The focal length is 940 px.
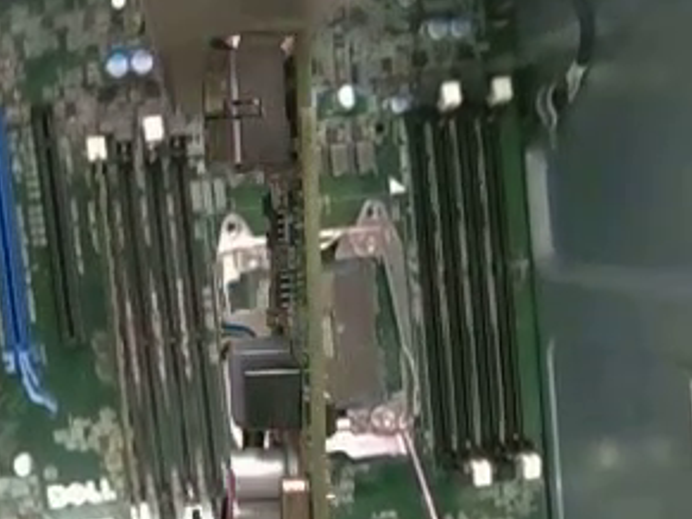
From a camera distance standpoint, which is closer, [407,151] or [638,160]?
[638,160]

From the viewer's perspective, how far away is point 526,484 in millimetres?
397

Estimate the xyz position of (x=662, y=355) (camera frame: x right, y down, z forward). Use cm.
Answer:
(9.7, 3.1, 30.7)

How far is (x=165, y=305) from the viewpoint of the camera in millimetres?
358

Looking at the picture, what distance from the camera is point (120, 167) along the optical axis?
1.156 ft

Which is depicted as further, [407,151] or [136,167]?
[407,151]

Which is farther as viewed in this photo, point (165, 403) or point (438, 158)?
point (438, 158)

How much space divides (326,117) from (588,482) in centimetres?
17.2

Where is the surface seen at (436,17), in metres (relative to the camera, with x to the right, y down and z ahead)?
(0.034, -0.093, 0.380)

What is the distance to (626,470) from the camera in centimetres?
33.8

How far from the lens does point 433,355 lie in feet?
1.26

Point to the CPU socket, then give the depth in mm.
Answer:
[376,341], 380 mm

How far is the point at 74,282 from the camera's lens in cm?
34.9

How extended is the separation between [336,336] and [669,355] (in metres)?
0.13

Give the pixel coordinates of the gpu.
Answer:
(258, 377)

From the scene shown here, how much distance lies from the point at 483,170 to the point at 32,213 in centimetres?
17.9

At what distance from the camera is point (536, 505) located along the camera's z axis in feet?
1.31

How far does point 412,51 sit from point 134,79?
11.0cm

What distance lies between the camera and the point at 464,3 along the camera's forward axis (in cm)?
38.7
